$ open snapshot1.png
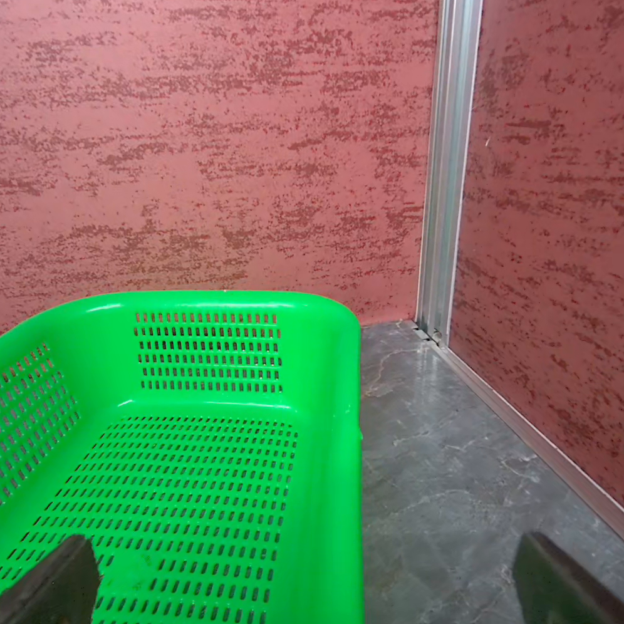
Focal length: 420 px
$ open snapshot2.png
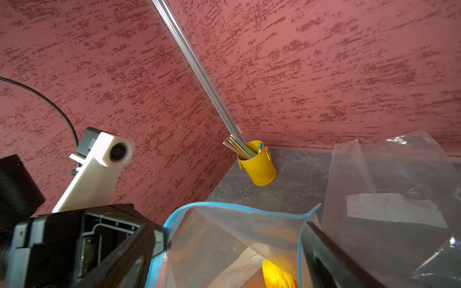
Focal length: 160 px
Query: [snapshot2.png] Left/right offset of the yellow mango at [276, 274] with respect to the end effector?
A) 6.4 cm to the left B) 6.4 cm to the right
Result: B) 6.4 cm to the right
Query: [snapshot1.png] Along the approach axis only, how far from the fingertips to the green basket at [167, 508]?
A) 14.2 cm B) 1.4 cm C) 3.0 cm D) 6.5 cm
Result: A) 14.2 cm
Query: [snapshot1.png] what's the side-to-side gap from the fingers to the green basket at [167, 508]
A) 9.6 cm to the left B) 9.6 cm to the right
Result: A) 9.6 cm to the left
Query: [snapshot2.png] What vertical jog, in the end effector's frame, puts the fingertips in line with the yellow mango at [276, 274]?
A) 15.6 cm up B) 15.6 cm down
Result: B) 15.6 cm down
